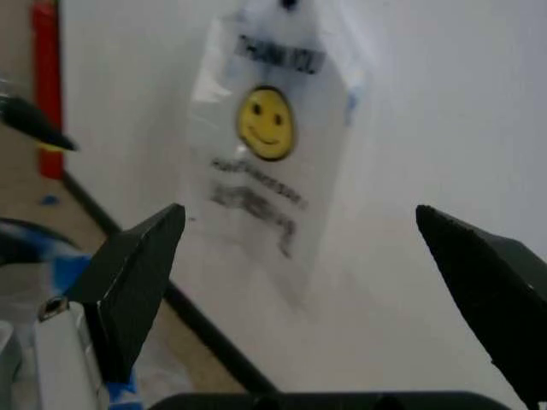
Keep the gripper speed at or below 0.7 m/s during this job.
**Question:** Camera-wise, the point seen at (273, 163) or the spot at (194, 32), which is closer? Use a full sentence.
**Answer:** Of the point seen at (273, 163) and the spot at (194, 32), the shallower in depth is the point seen at (273, 163).

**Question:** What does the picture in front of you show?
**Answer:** It shows a clear plastic bag with a yellow smiley face and printed text on a white surface, seen between black gripper fingers.

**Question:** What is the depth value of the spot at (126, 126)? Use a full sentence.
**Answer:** In camera coordinates, the spot at (126, 126) has a depth of 27.3 inches.

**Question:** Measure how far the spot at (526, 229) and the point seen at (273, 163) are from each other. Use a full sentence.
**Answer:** The direct distance between the spot at (526, 229) and the point seen at (273, 163) works out to 12.3 inches.

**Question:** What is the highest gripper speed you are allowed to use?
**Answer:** The highest allowed gripper speed is 0.7 m/s.

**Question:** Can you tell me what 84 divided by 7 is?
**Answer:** 84 divided by 7 is 12.

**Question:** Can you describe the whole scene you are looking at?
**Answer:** A see-through plastic bag printed with a yellow smiley face and dark lettering lies against a white surface with a dark edge. Black gripper fingers reach in from the left and right. On the left there is a red object, some blue and clear material, and a brownish background, all rather blurry.

